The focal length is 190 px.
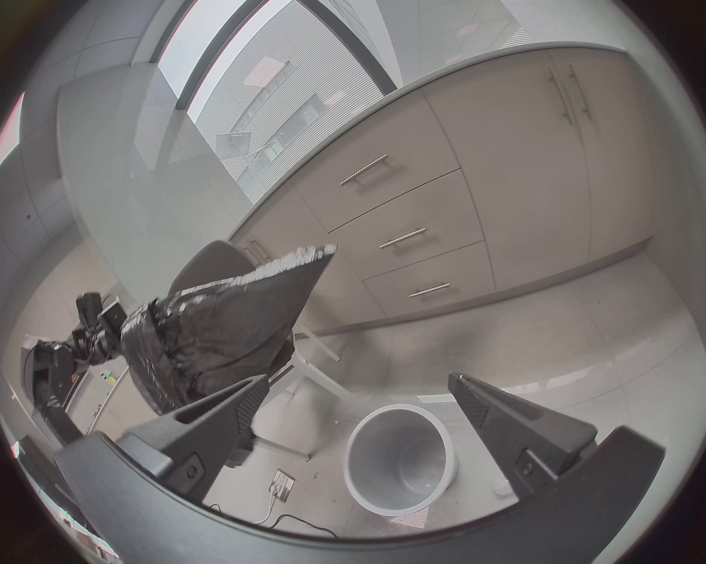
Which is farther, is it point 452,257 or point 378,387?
point 378,387

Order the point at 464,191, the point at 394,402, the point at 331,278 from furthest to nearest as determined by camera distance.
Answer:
the point at 331,278, the point at 394,402, the point at 464,191

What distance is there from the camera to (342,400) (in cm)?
73.8

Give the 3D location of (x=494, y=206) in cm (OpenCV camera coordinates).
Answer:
(37.6, -20.2, 41.5)

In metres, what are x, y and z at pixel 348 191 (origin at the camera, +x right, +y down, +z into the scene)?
(-0.014, -0.260, 0.519)

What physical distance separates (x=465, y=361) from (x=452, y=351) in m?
0.069

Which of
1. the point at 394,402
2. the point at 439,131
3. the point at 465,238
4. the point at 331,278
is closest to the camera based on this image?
the point at 439,131

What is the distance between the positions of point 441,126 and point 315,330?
3.492 feet

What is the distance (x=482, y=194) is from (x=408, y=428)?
2.119 ft

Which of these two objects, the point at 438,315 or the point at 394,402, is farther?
the point at 438,315

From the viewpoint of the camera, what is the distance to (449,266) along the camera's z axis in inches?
22.68

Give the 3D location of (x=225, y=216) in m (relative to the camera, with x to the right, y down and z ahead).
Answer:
(-0.860, -0.439, 1.090)

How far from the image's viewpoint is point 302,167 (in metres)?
0.504

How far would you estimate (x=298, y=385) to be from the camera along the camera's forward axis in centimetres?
95.1

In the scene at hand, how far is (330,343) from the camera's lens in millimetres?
1095

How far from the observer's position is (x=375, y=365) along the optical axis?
2.607 ft

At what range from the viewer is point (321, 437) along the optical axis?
0.630 m

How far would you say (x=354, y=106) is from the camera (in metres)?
0.690

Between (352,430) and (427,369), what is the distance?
0.364 m

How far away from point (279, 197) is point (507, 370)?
936 millimetres

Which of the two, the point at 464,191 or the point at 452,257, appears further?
the point at 452,257

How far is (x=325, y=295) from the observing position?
846 mm

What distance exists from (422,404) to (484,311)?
435 mm
